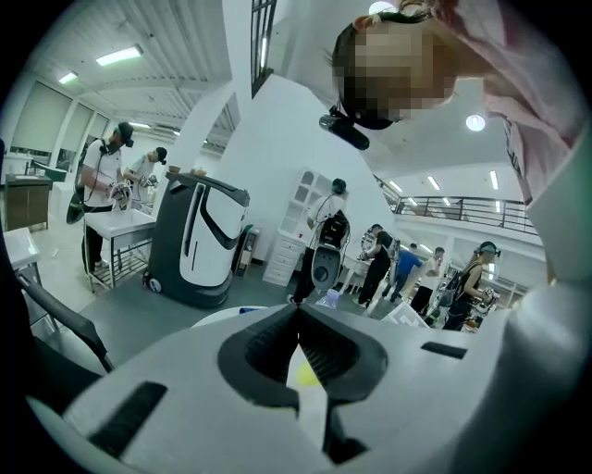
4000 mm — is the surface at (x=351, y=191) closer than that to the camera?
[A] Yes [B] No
A
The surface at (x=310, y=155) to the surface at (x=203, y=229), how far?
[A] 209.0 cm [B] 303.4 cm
A
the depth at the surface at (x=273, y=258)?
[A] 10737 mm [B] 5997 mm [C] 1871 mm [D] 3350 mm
C
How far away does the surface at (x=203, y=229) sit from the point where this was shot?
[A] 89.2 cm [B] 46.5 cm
A
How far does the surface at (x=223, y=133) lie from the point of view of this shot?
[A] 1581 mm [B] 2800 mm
B
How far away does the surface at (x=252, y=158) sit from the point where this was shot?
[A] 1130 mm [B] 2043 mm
B
